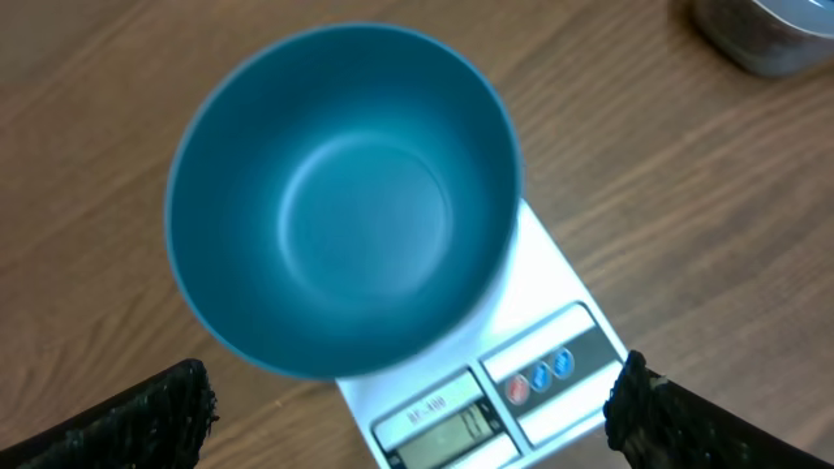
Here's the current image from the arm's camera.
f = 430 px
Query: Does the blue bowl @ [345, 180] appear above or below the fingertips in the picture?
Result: In the picture, the blue bowl @ [345, 180] is above the fingertips.
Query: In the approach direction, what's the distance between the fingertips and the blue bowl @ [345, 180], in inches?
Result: Roughly 6.7 in ahead of the tips.
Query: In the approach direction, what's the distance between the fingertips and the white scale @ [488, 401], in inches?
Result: Roughly 4.0 in ahead of the tips.
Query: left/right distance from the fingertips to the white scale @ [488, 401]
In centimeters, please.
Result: About 3.9 cm right.
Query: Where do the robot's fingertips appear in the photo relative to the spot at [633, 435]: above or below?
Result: The robot's fingertips appear above the spot at [633, 435] in the photo.
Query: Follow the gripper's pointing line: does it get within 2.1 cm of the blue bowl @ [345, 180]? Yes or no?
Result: No
